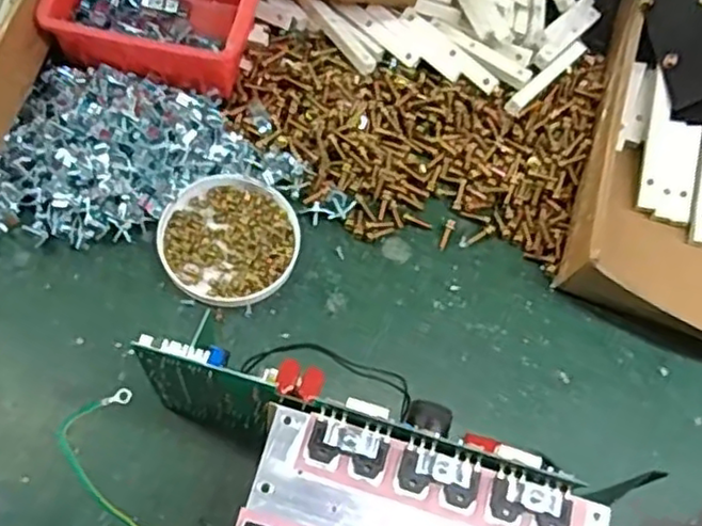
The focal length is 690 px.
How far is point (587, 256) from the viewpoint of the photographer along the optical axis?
0.486m

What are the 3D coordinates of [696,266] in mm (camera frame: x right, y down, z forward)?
(257, 5, 542)

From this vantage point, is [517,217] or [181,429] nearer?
[181,429]

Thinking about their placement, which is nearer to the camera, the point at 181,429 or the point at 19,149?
the point at 181,429

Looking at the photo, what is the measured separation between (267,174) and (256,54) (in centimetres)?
10.9

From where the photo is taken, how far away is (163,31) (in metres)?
0.537

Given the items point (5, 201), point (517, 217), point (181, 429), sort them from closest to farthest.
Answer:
point (181, 429) → point (5, 201) → point (517, 217)

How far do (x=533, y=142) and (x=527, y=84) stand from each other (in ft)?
0.142

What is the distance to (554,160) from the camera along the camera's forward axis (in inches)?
21.62

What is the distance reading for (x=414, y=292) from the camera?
0.499 m

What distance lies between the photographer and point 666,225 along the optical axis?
542mm

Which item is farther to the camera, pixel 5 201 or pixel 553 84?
pixel 553 84

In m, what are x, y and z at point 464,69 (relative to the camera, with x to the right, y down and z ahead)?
(0.084, -0.145, 0.555)

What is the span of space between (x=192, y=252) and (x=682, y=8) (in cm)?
41.0

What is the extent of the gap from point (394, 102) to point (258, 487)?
1.104 ft

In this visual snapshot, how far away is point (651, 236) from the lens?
545 millimetres

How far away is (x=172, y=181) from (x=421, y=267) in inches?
7.56

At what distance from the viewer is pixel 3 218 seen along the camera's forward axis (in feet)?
1.571

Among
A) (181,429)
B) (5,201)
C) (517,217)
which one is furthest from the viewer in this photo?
(517,217)

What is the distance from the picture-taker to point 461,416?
1.519ft

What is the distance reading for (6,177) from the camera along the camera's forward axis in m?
0.485

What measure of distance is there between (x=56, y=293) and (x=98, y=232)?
5.4cm

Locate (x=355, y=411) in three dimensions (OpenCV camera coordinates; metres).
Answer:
(0.001, 0.075, 0.337)
